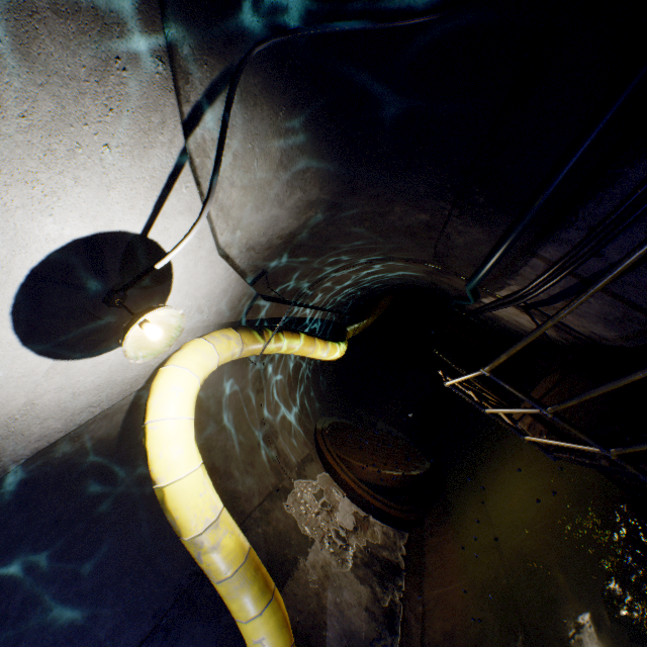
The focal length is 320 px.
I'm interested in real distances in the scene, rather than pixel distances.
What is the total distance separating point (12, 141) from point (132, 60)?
2.35 ft

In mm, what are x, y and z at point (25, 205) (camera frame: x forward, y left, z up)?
(1677, 1543, 610)

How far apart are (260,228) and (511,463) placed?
6371 mm

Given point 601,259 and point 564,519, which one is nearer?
point 601,259

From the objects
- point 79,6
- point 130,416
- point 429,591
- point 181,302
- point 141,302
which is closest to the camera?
point 79,6

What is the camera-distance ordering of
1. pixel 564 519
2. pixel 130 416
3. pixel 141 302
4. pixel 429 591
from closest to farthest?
1. pixel 141 302
2. pixel 130 416
3. pixel 564 519
4. pixel 429 591

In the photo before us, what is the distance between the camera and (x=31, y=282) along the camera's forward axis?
1917 mm

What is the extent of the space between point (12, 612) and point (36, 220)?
357 centimetres

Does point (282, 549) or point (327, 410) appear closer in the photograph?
point (282, 549)

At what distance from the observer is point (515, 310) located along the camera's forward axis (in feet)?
16.5

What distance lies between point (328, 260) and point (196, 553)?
367 centimetres

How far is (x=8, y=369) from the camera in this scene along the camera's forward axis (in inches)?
83.0

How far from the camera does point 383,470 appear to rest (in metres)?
6.55

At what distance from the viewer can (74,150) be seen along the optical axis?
5.60 ft

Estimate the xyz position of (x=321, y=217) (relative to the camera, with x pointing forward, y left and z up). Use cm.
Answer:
(358, 2, 117)

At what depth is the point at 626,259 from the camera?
1466 mm

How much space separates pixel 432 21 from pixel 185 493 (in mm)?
3949

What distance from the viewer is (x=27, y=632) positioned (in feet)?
9.68

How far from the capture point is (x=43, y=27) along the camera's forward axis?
1.37 metres

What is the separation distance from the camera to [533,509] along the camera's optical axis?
15.8 ft

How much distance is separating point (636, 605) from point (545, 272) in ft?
9.36

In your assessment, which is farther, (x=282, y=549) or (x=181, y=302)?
(x=282, y=549)

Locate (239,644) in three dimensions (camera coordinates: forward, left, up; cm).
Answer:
(352, 92, -349)
